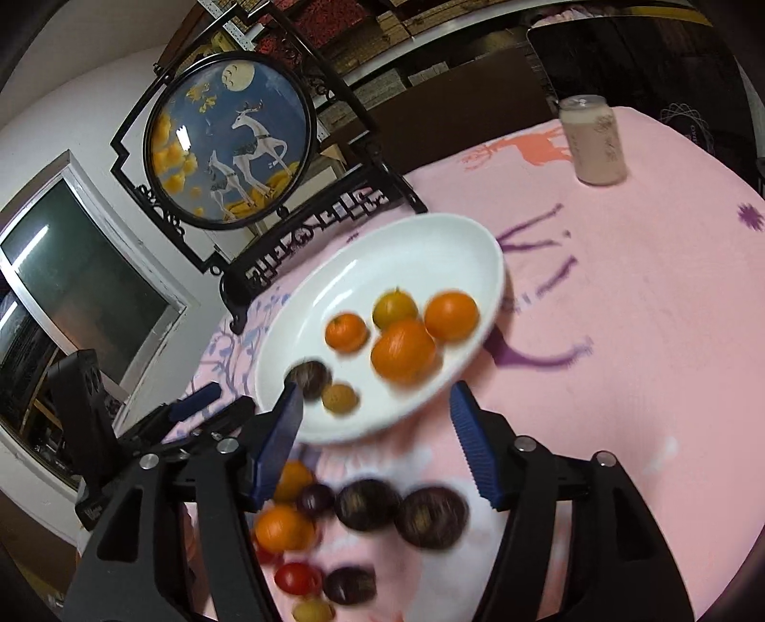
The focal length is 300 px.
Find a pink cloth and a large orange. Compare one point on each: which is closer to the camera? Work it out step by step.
Pink cloth: pixel (628, 342), depth ≈ 13.1 cm
Large orange: pixel (405, 350), depth ≈ 17.9 cm
Depths: 13.1 < 17.9
Answer: pink cloth
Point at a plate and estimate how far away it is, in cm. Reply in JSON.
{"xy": [426, 255], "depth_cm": 30.0}
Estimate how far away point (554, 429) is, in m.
0.133
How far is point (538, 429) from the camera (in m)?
0.139
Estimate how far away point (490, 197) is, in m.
0.323
